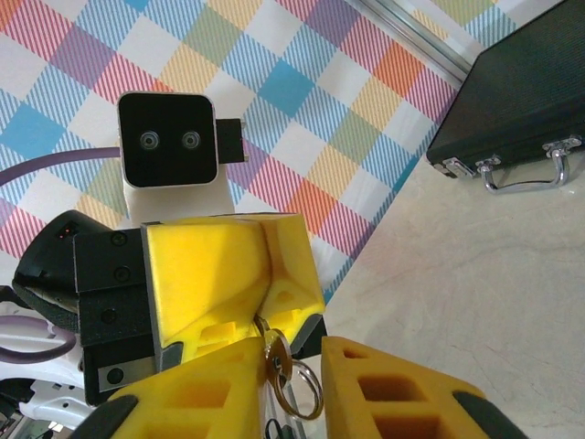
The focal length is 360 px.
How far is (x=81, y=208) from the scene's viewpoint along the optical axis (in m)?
0.692

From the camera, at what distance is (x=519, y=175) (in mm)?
422

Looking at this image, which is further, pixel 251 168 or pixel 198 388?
pixel 251 168

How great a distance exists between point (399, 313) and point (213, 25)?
0.629 metres

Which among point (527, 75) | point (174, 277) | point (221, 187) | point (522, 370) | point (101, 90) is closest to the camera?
point (174, 277)

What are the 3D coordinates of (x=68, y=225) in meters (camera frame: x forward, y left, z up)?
(0.213, 0.131, -0.003)

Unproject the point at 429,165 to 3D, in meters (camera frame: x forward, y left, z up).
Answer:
(0.652, -0.257, 0.100)

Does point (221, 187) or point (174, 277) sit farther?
point (221, 187)

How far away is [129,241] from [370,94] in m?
0.716

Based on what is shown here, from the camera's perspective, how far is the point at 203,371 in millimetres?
72

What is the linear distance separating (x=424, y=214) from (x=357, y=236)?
0.752 ft

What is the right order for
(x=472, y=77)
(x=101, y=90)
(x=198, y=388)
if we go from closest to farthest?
(x=198, y=388), (x=472, y=77), (x=101, y=90)

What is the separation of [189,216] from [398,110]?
0.711 m

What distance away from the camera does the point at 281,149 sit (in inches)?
29.33

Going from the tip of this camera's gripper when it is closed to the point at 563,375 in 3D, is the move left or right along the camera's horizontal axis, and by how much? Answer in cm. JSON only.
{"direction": "right", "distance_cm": 20.1}

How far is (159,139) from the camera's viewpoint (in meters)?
0.160

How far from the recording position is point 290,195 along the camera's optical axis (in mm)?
757

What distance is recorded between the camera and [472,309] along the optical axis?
0.372 meters

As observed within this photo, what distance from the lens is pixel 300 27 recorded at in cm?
72.8

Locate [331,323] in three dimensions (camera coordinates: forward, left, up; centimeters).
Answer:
(64.6, -7.8, -18.5)

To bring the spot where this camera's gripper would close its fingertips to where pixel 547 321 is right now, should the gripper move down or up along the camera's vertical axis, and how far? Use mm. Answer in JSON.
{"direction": "down", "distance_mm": 48}

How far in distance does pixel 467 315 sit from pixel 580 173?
0.584 ft

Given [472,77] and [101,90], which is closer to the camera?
[472,77]

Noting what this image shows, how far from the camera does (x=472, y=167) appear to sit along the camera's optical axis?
475mm

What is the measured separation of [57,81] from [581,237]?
81.8 cm

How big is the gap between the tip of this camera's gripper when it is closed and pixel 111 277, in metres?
0.089

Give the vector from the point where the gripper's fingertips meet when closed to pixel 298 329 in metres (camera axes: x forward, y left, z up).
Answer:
(0.020, -0.002, 0.001)
